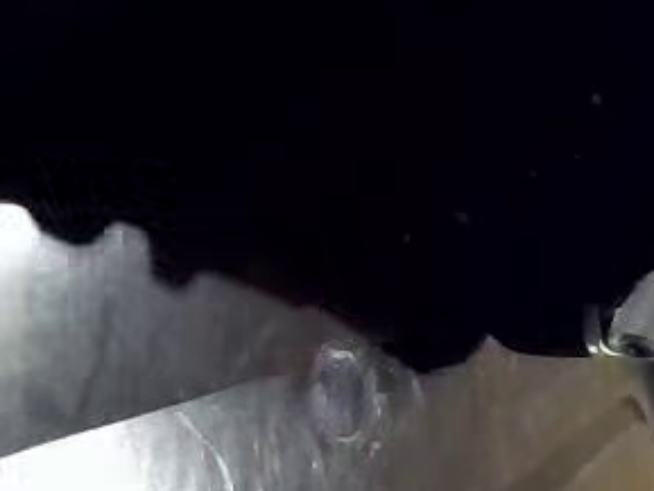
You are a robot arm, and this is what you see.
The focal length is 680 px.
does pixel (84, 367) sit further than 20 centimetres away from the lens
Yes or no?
no
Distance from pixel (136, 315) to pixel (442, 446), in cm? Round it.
5
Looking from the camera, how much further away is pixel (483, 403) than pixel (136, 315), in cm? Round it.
4
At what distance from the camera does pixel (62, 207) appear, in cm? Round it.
7
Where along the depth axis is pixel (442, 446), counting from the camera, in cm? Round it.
10
